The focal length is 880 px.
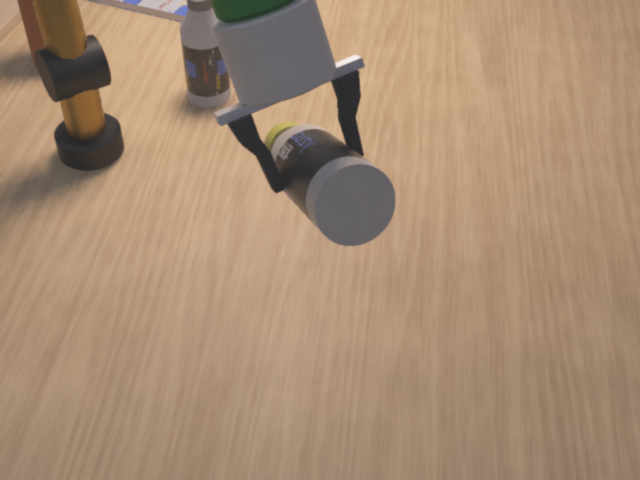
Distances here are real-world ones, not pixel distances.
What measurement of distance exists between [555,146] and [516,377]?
0.35 m

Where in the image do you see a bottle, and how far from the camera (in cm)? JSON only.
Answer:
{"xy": [203, 57], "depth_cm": 103.4}

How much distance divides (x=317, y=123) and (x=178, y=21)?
0.31 meters

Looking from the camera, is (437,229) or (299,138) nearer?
(299,138)

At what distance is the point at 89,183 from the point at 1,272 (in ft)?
0.50

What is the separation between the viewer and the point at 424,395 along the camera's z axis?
0.77 meters

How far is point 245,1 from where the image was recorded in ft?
1.45

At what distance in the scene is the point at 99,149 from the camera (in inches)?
38.32

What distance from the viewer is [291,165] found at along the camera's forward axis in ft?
1.60

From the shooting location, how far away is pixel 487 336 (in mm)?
816

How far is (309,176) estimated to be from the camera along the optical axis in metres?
0.46

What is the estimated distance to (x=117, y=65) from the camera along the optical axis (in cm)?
115.1

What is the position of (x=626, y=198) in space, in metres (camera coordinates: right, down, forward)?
(0.335, -0.045, 0.958)

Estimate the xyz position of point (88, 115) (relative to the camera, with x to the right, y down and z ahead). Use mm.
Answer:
(-253, -136, 958)

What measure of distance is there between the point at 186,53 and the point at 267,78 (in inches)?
24.15

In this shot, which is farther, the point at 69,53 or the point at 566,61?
the point at 566,61

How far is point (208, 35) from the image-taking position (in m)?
1.02

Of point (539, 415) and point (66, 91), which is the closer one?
point (539, 415)
